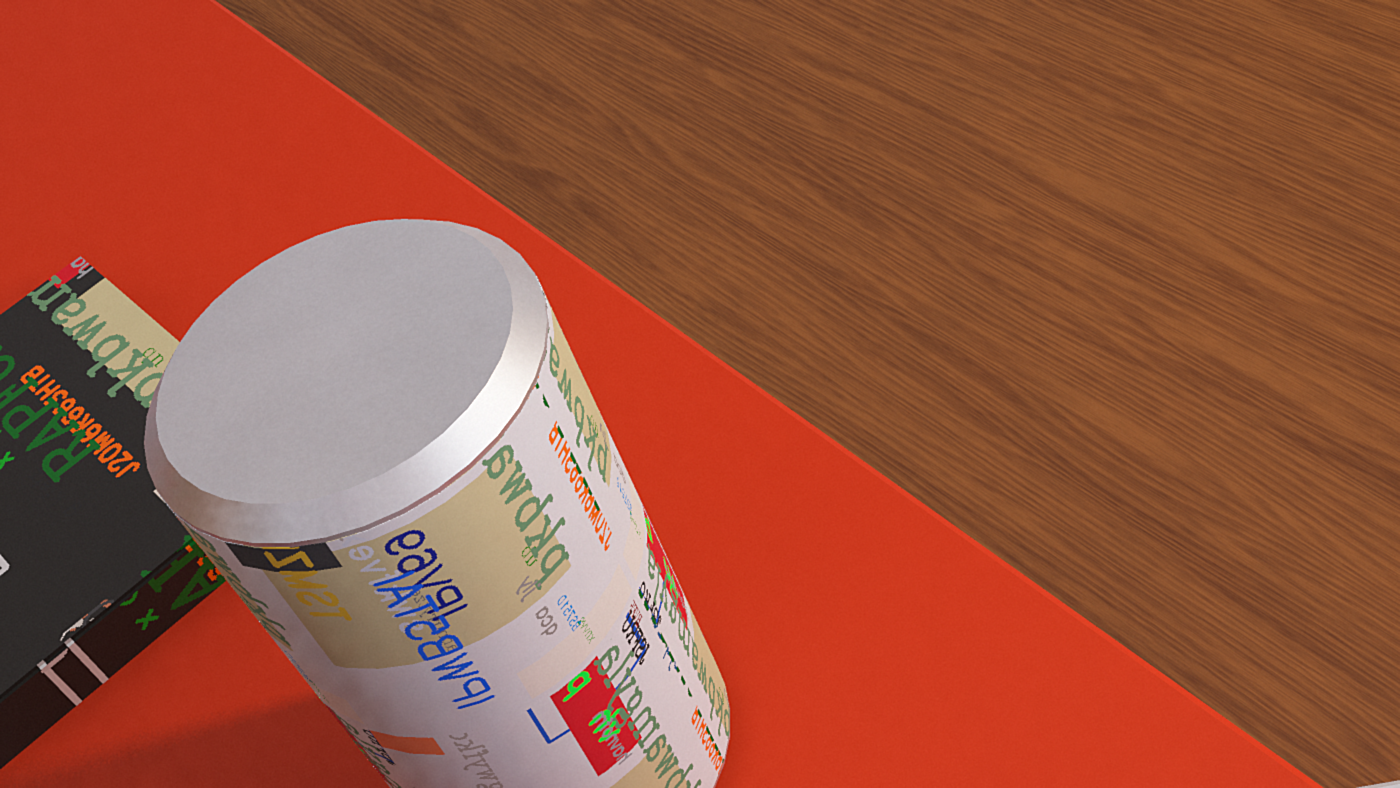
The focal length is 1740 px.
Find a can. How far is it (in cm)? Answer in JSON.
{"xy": [436, 517], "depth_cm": 24.9}
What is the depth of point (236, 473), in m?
0.25
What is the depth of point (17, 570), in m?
0.41
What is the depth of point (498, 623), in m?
0.27
